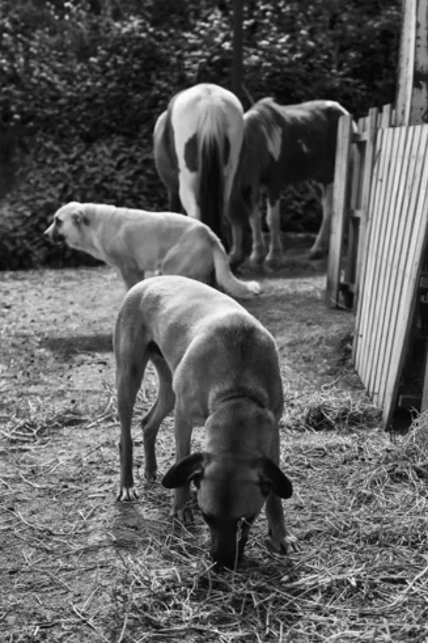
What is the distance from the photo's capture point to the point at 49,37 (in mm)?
17305

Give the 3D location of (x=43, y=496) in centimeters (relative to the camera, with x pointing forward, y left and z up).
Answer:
(480, 93, -96)

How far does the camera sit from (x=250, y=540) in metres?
4.14

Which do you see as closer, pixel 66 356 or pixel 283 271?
pixel 66 356

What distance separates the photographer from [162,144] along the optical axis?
1145cm

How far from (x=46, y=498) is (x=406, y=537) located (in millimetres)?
1944

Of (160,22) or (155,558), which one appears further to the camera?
(160,22)

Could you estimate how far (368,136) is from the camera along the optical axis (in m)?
8.39

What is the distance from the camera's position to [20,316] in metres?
9.85

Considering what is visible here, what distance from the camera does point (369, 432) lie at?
566cm

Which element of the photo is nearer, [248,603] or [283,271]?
[248,603]

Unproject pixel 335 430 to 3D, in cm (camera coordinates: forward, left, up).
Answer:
(579, -80, -72)

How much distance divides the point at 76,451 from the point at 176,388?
155 cm

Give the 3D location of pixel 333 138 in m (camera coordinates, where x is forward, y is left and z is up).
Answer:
(12.73, -1.73, 2.66)

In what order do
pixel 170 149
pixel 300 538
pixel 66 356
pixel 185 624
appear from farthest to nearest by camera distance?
1. pixel 170 149
2. pixel 66 356
3. pixel 300 538
4. pixel 185 624

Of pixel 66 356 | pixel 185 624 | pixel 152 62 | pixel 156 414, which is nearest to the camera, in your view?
pixel 185 624

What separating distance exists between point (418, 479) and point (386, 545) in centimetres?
81

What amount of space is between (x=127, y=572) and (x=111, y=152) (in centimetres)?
1275

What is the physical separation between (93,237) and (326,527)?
5074 mm

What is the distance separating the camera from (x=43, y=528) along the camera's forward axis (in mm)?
4363

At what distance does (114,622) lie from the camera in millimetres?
3403

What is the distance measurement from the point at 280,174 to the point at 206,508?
937 cm

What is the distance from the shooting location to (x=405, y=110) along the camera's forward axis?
313 inches
